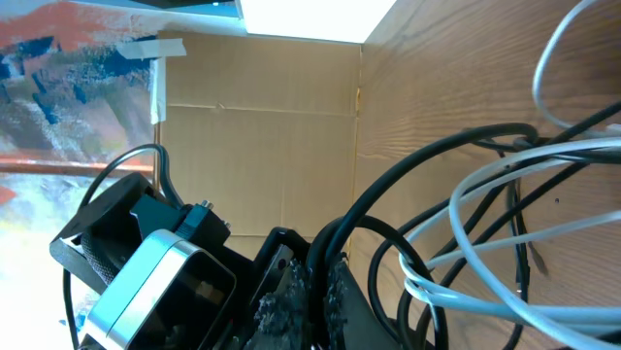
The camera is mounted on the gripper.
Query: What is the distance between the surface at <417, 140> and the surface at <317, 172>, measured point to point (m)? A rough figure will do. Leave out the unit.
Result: 0.45
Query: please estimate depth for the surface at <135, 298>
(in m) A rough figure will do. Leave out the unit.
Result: 0.11
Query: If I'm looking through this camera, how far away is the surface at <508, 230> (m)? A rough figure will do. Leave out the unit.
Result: 0.33
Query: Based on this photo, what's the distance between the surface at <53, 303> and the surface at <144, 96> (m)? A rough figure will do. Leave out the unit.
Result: 0.67
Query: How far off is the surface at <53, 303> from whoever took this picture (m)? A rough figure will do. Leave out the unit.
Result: 0.92
